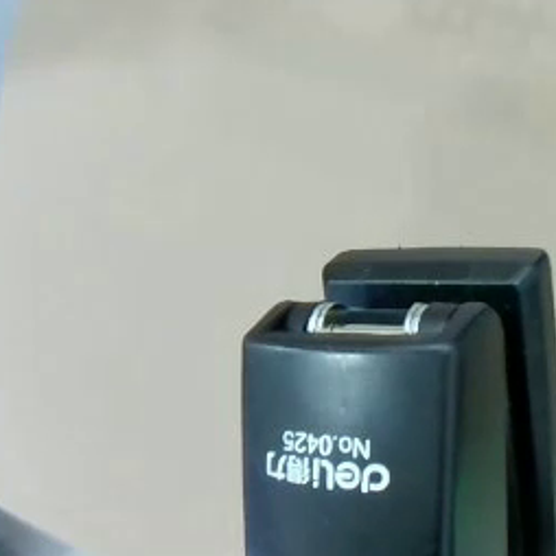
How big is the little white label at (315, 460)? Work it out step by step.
Physical span ≈ 1.4 cm
Edges: (265, 456), (385, 467)
Apparent span = √((385 - 265)² + (467 - 456)²) = 121 px
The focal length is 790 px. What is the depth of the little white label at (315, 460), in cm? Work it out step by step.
Depth = focal length · physical span / apparent span = 790 · 1.4 / 121 = 9.1 cm
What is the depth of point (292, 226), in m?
0.38
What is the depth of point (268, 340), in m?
0.09
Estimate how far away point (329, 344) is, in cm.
8.9
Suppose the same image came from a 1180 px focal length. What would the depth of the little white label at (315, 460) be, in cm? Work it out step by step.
Depth = focal length · physical span / apparent span = 1180 · 1.4 / 121 = 13.7 cm
